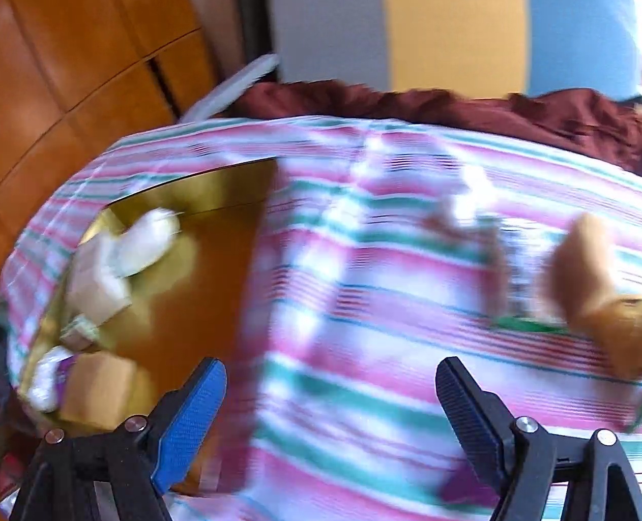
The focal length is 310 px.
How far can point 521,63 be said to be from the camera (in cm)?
56.6

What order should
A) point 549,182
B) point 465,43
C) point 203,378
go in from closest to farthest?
point 203,378
point 549,182
point 465,43

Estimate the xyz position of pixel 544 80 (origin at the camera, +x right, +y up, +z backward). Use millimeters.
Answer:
(580, 485, -562)

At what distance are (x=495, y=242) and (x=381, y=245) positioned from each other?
0.096m

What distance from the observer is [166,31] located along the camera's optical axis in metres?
0.906

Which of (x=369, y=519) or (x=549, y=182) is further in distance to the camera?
(x=549, y=182)

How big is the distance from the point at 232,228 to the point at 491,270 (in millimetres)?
247

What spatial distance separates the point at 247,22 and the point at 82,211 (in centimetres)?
85.1

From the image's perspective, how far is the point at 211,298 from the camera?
0.264m

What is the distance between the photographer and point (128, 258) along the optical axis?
11.29 inches

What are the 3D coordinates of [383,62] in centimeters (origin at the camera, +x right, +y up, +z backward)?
(17.2, 56.4, -74.7)

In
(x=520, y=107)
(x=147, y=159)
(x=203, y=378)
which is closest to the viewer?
(x=203, y=378)

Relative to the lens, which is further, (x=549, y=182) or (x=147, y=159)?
(x=147, y=159)

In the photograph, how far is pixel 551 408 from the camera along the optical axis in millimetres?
146

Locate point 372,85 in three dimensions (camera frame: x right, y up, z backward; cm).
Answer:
(14.8, 51.9, -80.9)

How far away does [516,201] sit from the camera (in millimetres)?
256

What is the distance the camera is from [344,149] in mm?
354

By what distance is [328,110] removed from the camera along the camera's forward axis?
494mm

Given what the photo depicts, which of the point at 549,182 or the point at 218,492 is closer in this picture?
the point at 218,492

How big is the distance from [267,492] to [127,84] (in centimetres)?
125.1

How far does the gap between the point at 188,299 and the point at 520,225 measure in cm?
29.6

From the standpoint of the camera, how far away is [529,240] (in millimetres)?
206

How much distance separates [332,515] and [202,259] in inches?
9.88
